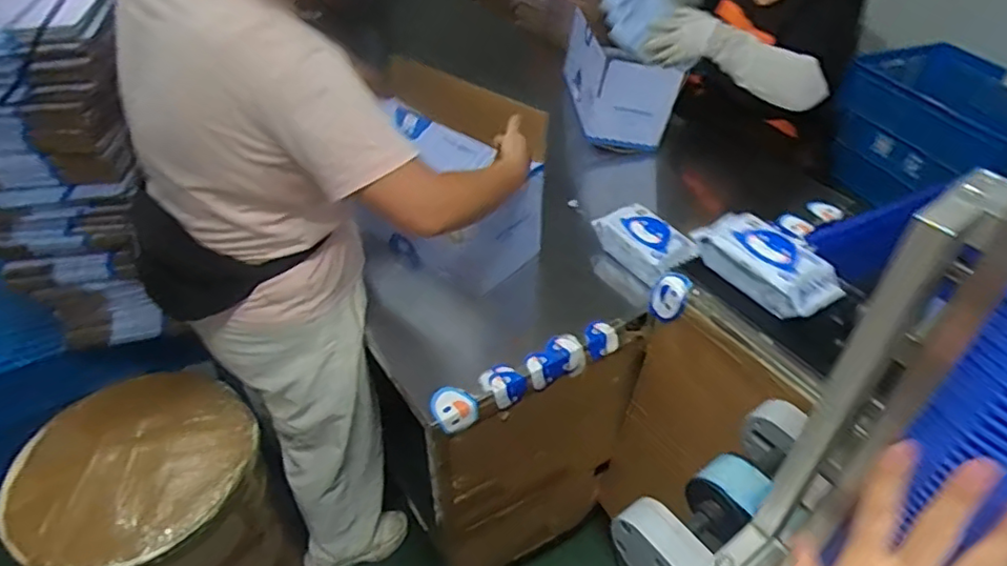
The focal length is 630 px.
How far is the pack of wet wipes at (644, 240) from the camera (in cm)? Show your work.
Opposite edges: (591, 221), (697, 255)
Physical span ≈ 21.8 cm
Span in the image = √((697 - 591)² + (255 - 221)²) = 111 px
Distance = focal length · physical span / span in the image = 630 · 21.8 / 111 = 123.7 cm
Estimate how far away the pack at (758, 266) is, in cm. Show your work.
Opposite edges: (712, 223), (827, 306)
Physical span ≈ 23.2 cm
Span in the image = √((827 - 712)² + (306 - 223)²) = 142 px
Distance = focal length · physical span / span in the image = 630 · 23.2 / 142 = 102.9 cm
